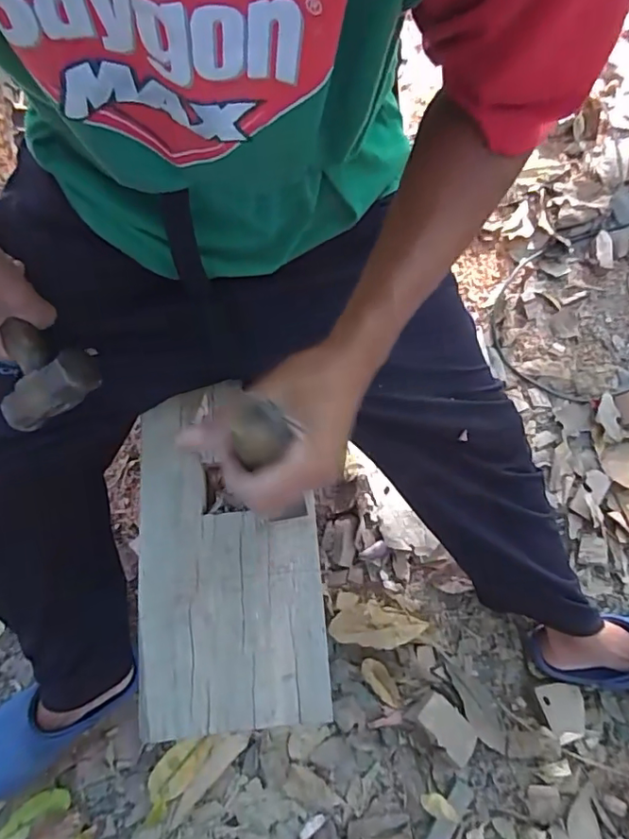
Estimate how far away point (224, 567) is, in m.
0.489
